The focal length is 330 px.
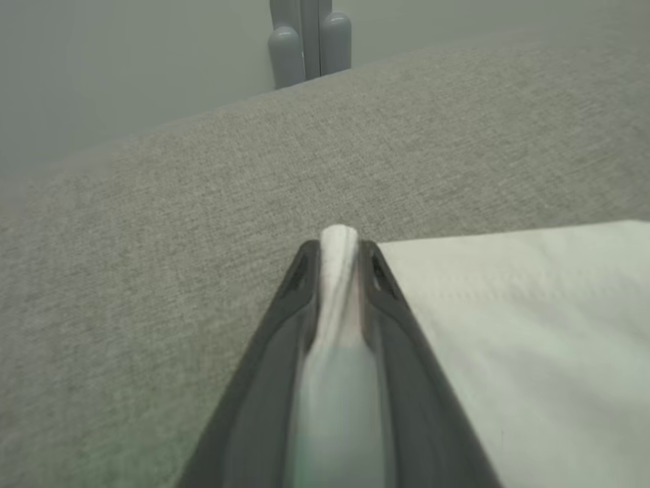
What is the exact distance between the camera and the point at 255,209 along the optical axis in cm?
11.0

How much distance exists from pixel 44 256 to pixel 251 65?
1.193 ft

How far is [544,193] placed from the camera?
105 mm

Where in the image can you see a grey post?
[309,41]

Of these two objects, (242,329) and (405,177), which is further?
(405,177)

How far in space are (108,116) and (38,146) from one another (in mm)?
85

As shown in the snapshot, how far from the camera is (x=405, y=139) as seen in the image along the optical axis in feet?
0.403

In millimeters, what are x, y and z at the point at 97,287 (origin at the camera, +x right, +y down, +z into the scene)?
(-68, 13, 99)

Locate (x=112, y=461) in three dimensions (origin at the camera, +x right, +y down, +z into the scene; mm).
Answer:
(-50, 51, 77)

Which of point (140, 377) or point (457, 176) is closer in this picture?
point (140, 377)

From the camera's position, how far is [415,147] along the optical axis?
121mm

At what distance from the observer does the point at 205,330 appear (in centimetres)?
9.0

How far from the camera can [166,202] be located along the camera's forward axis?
0.378 ft

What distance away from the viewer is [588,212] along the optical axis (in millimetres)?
100

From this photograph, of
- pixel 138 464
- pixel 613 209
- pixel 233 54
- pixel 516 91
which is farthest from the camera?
pixel 233 54

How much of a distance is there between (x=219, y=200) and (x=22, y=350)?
0.070m

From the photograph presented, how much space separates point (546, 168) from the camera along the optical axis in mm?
111

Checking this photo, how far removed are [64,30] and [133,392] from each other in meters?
0.385

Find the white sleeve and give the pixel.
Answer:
(572,326)
